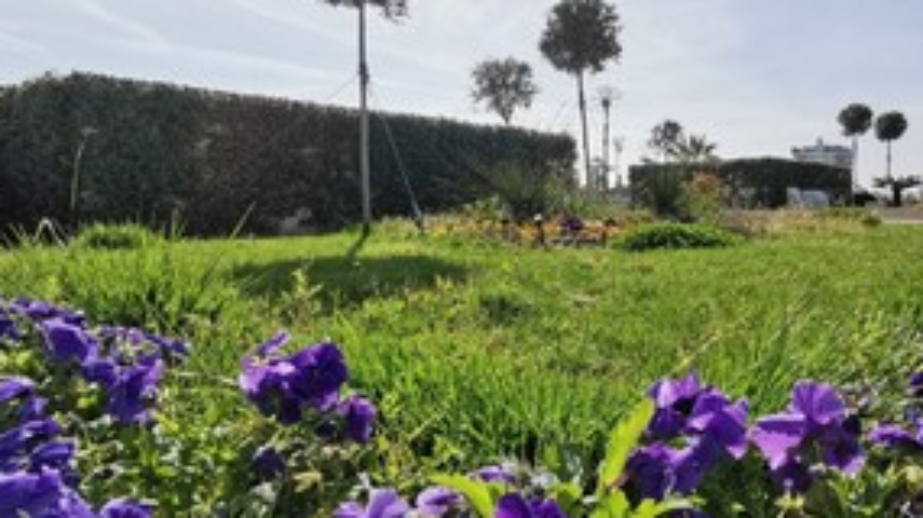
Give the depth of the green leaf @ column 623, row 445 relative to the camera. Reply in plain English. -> Measured from the camera, the green leaf @ column 623, row 445 is 0.392 m away.
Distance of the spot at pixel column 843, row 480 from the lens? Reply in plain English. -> The spot at pixel column 843, row 480 lies at roughly 0.414 m from the camera.
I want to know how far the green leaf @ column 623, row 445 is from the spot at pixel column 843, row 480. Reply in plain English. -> The real-world distance between the green leaf @ column 623, row 445 and the spot at pixel column 843, row 480 is approximately 0.095 m.
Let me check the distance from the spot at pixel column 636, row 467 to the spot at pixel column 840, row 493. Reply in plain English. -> The real-world distance between the spot at pixel column 636, row 467 and the spot at pixel column 840, row 493 is approximately 0.085 m.
